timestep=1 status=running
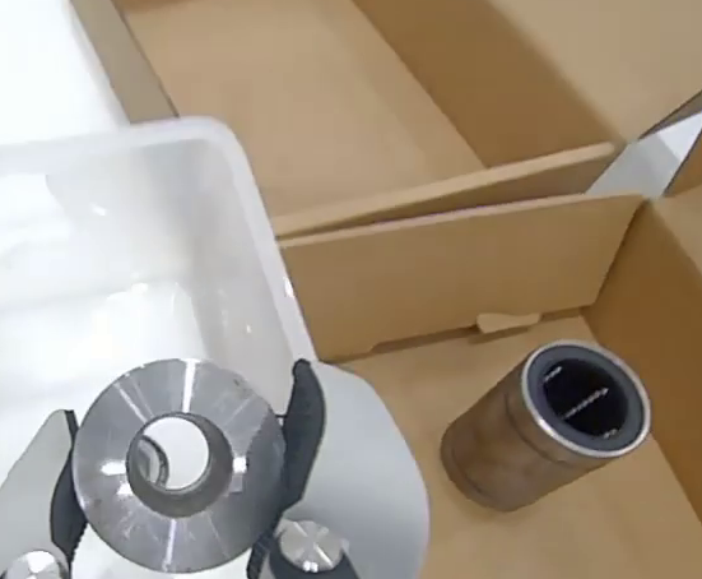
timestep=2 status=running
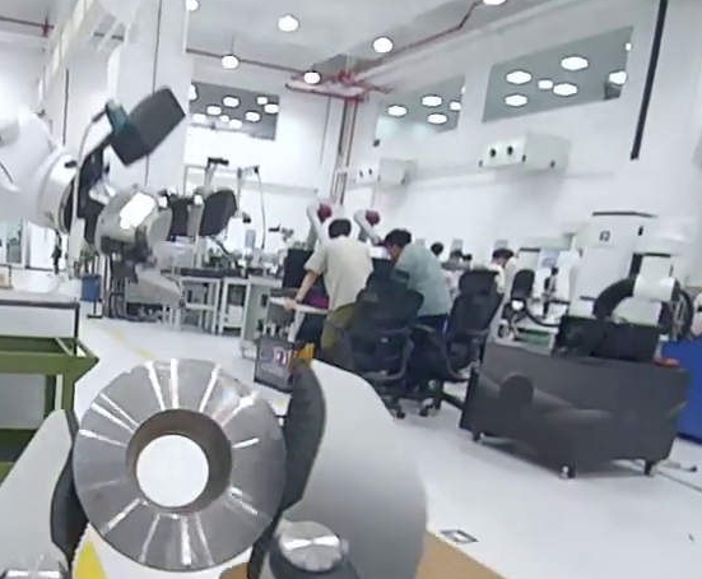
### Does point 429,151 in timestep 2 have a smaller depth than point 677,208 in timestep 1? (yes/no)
no

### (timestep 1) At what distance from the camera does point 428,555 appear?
28.0 cm

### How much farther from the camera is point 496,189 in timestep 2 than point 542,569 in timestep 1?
692.3 cm

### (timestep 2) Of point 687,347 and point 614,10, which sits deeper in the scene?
point 614,10

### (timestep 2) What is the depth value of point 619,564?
265.9 cm

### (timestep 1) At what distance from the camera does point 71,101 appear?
39.8 cm

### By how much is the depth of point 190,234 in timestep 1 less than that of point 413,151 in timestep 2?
725.5 cm

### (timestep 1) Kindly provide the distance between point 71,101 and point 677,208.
34.5 cm

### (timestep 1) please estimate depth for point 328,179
40.3 cm

